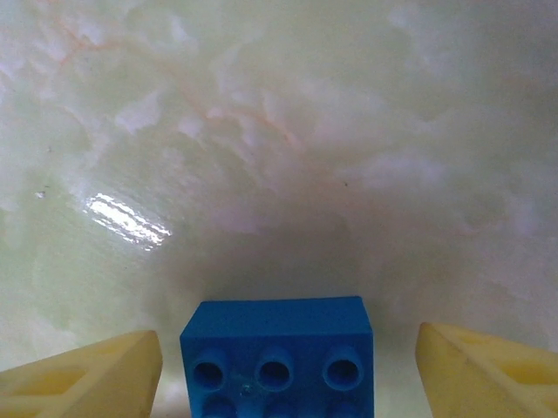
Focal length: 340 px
### Can you see whether pixel (x=447, y=322) or pixel (x=464, y=359) is farther from the camera?
pixel (x=447, y=322)

### Depth estimate for the blue lego at pixel (x=276, y=357), please.
7.9 centimeters

### In terms of distance from the camera, by what margin does pixel (x=166, y=359) exceed pixel (x=134, y=17)?
2.1 centimeters

